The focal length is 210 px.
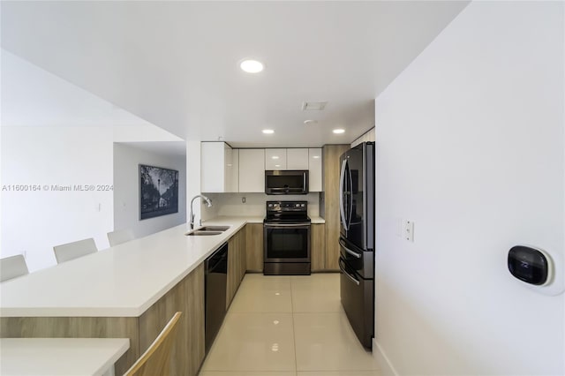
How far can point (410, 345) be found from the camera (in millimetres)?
1305

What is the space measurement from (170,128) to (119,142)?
168cm

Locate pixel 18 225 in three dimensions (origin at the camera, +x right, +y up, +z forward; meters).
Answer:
(-4.34, -0.62, 3.53)

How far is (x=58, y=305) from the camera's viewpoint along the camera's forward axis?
951 mm

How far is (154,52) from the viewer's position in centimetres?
119

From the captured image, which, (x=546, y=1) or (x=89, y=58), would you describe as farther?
(x=89, y=58)

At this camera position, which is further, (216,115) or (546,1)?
(216,115)

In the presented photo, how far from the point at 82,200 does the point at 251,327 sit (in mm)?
3600

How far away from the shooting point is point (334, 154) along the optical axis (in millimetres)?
3672

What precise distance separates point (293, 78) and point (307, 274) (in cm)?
308

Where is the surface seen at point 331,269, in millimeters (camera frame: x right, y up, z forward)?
(840, -1399, 3670)

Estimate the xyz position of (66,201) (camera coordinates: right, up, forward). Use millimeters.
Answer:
(-3654, -232, 3625)

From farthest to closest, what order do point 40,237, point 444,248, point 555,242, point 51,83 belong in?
point 40,237 → point 51,83 → point 444,248 → point 555,242

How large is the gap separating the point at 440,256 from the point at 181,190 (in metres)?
6.53

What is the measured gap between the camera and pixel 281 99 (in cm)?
183

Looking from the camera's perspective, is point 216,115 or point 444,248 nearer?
point 444,248

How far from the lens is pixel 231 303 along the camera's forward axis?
269 cm

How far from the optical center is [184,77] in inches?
57.6

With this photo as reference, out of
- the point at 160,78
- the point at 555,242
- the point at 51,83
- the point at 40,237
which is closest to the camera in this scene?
the point at 555,242

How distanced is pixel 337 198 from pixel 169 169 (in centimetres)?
435

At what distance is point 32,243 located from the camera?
3.53m

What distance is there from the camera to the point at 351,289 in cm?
215

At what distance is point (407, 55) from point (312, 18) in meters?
0.63
